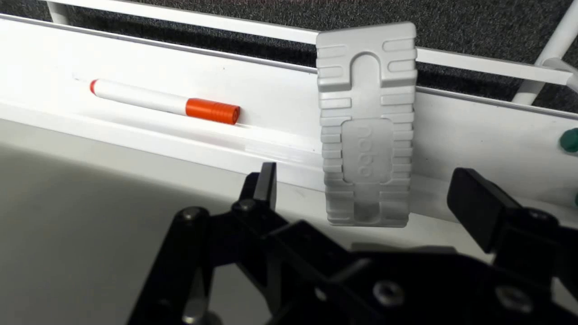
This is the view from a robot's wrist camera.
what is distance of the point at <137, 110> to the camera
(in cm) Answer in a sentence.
The estimated depth of the point at <137, 110> from the camera is 28.5 centimetres.
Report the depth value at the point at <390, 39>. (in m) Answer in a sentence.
The estimated depth of the point at <390, 39> from the camera is 0.167 metres.
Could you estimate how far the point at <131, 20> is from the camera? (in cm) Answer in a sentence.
Along the camera's viewing axis, the point at <131, 20> is 95.2 centimetres out.
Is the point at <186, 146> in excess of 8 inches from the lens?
yes
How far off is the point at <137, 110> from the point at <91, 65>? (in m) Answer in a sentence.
As the crow flies, the point at <91, 65> to the point at <137, 110> is 0.055 metres.
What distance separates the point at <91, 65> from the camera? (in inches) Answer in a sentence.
Measured from the camera, the point at <91, 65> is 11.0 inches away.
